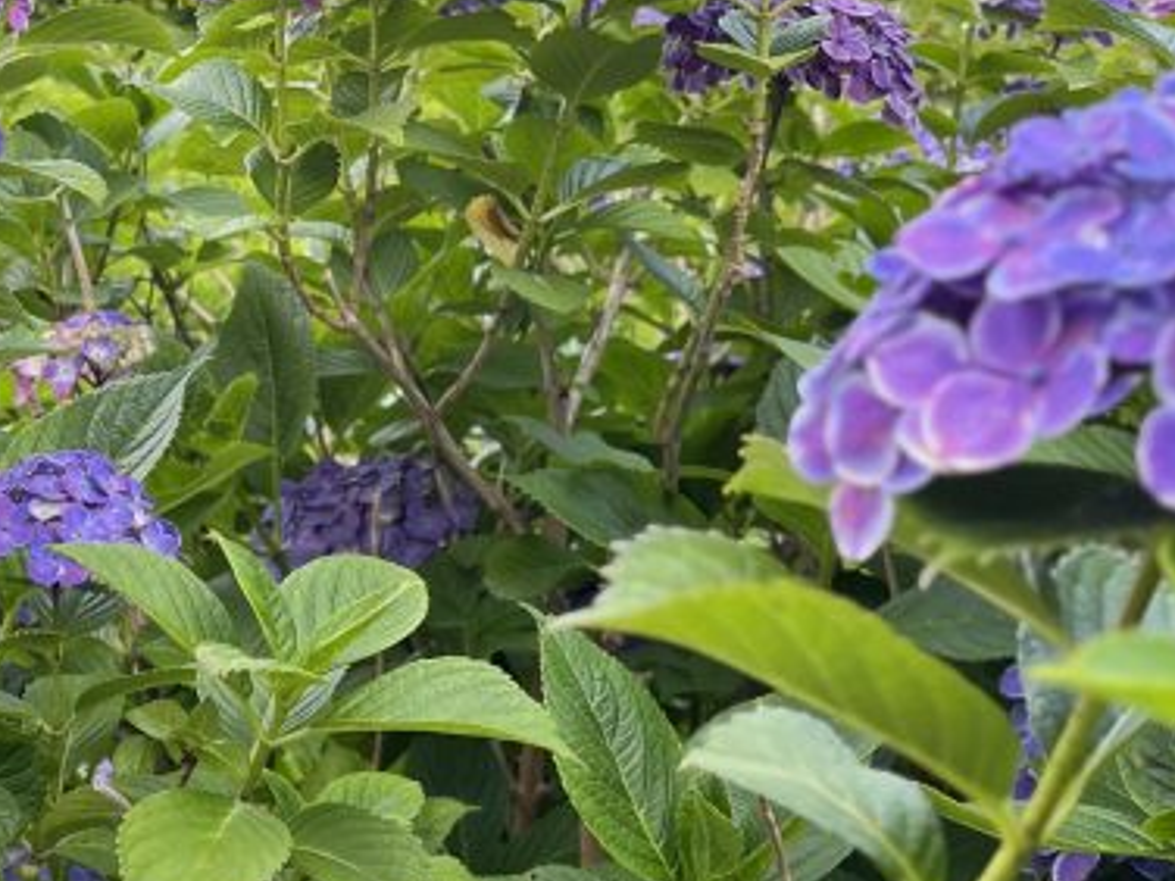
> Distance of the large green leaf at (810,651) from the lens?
57.9 cm
